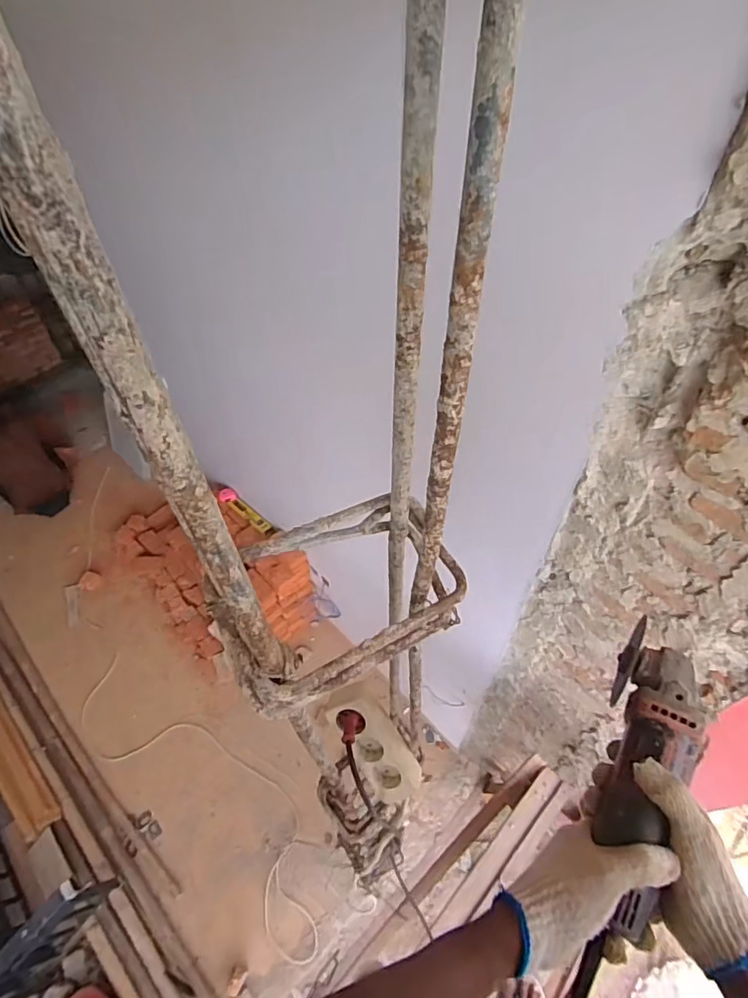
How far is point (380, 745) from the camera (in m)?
0.664
